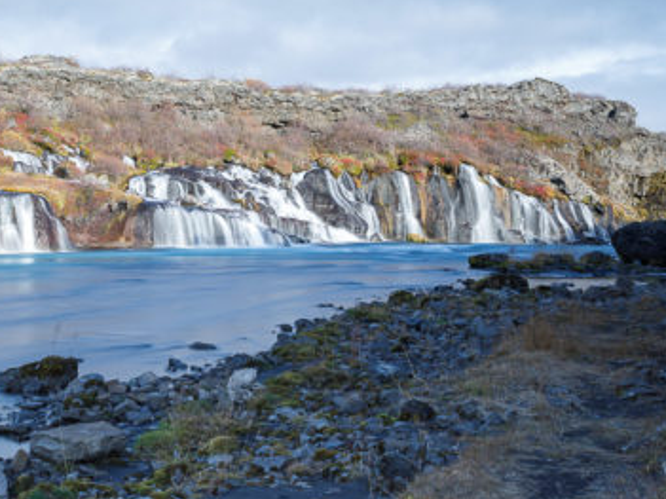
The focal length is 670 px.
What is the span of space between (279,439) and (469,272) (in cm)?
2115

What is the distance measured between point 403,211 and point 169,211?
18.2 metres

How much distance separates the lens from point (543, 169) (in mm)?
61846

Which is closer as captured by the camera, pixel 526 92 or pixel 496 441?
pixel 496 441

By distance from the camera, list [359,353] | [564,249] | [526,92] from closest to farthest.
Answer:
[359,353] < [564,249] < [526,92]

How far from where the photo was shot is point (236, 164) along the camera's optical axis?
157 ft

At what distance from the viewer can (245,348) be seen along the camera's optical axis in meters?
11.8

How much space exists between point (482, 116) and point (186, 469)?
236 ft

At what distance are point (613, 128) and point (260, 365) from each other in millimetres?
69100

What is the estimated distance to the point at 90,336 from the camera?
40.9 ft

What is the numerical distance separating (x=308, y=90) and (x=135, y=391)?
6816 cm

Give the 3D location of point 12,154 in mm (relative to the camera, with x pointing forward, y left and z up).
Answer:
(39967, 20421, 5981)

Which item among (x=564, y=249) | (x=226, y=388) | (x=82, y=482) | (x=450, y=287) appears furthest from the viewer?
(x=564, y=249)

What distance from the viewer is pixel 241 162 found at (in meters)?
48.2

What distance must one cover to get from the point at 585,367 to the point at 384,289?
1217 cm

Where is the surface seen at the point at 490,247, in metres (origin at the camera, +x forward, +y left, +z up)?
(44.28, -9.48, 0.24)

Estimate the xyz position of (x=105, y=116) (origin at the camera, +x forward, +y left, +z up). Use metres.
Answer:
(54.18, 19.28, 11.23)

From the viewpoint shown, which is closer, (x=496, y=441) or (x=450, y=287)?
(x=496, y=441)

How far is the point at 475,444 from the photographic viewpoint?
5.83 m

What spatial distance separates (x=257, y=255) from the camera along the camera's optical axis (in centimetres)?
3376

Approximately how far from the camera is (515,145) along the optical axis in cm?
6772

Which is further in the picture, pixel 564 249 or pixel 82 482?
pixel 564 249

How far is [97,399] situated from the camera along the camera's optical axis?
24.9 ft
